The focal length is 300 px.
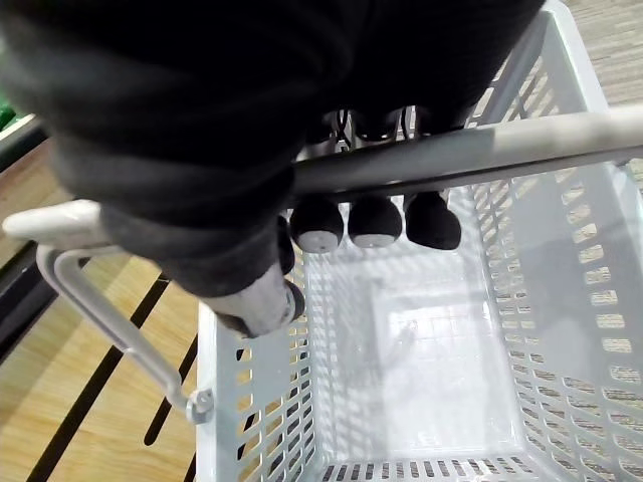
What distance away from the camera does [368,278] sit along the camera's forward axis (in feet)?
1.154

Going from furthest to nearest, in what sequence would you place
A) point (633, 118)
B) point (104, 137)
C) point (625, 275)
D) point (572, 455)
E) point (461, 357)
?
point (461, 357) > point (572, 455) > point (625, 275) > point (633, 118) > point (104, 137)

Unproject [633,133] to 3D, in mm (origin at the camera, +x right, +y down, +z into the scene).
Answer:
(78, -29, 72)

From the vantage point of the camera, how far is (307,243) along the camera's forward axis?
103mm

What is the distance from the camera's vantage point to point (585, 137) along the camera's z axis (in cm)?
7.3

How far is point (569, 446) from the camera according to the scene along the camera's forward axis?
0.218m

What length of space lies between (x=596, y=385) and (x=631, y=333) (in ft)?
0.184

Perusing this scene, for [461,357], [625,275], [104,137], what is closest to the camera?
[104,137]

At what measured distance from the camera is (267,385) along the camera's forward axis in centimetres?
23.0

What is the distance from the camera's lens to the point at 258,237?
6.7 centimetres

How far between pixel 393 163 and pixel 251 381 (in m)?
0.182

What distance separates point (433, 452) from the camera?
0.297 m

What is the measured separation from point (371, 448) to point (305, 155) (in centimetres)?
32.0

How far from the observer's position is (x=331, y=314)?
1.143ft

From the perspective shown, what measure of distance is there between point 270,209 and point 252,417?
20.7 cm

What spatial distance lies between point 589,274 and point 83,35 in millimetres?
246

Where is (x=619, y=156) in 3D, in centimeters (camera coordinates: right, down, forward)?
(8.4, -2.6, 8.1)

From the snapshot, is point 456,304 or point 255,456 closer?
point 255,456

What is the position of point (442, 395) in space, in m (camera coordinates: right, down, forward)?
(0.133, 0.147, 0.312)

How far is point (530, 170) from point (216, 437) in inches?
7.31

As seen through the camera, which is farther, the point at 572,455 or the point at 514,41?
the point at 572,455

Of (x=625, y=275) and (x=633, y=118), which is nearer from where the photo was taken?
(x=633, y=118)

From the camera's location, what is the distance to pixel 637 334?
0.147m
